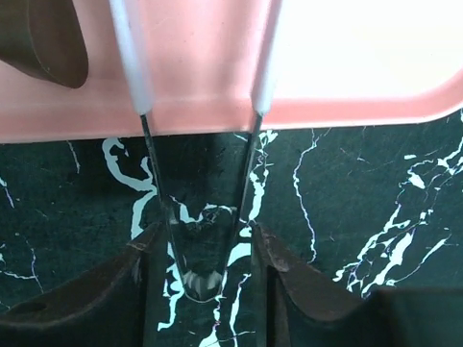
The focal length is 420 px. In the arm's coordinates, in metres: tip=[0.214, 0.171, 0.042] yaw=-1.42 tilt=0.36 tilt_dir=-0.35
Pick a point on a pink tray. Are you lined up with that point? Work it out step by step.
Pink tray: at (413, 14)
Spot straight below the gripper: (195, 186)
Gap right in the picture ≈ 0.081 m
Gap up in the picture ≈ 0.067 m
Picture right, in the arm's axes = (cos(yaw), sin(yaw)) = (cos(-1.42), sin(-1.42)) = (0.150, -0.989)
Picture up, in the arm's axes = (-sin(yaw), cos(yaw)) = (0.989, 0.150)
Move = gap right · picture right + gap up · picture up = 0.081 · (0.150, -0.989) + 0.067 · (0.989, 0.150) = (0.078, -0.070) m
New position = tip + move = (0.214, 0.171) + (0.078, -0.070) = (0.292, 0.101) m
Length of the move = √(0.078² + (-0.070)²) = 0.105 m
Lined up (within 0.02 m)? 0.105 ≥ 0.02, so no
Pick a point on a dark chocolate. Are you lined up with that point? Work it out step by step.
Dark chocolate: at (29, 30)
Spot straight below the gripper: (195, 186)
Gap right in the picture ≈ -0.044 m
Gap up in the picture ≈ 0.071 m
Picture right, in the arm's axes = (cos(yaw), sin(yaw)) = (cos(-1.42), sin(-1.42)) = (0.150, -0.989)
Picture up, in the arm's axes = (-sin(yaw), cos(yaw)) = (0.989, 0.150)
Move = gap right · picture right + gap up · picture up = -0.044 · (0.150, -0.989) + 0.071 · (0.989, 0.150) = (0.064, 0.054) m
New position = tip + move = (0.214, 0.171) + (0.064, 0.054) = (0.278, 0.225) m
Length of the move = √(0.064² + 0.054²) = 0.084 m
Lined up (within 0.02 m)? 0.084 ≥ 0.02, so no
